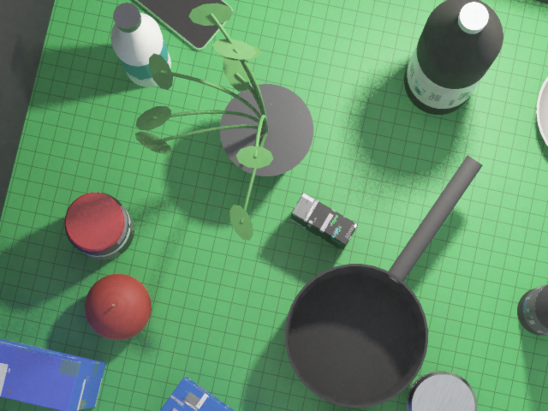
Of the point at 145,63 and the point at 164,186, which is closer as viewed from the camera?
the point at 145,63

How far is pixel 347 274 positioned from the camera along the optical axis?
1.62 meters

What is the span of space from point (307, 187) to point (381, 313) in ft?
0.61

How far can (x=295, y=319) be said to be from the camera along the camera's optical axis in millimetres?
1616

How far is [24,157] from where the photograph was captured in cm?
164.8

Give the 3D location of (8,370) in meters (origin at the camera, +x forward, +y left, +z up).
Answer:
(1.403, 0.290, -0.180)

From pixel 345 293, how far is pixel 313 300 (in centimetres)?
4.1

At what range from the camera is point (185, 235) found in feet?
5.36

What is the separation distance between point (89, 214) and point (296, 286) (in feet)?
0.92

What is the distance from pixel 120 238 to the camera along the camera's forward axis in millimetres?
1551

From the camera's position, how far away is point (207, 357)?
5.297 feet

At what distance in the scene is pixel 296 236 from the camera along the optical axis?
1.63 m

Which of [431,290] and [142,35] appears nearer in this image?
[142,35]

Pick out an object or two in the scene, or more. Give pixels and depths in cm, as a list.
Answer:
- pot (367,319): 161.5 cm

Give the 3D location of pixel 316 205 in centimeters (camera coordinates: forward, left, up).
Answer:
(155.4, -5.1, -0.1)

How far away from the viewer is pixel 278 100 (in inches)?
61.07

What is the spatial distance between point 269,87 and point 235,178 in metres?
0.15

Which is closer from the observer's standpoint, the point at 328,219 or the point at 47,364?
the point at 47,364
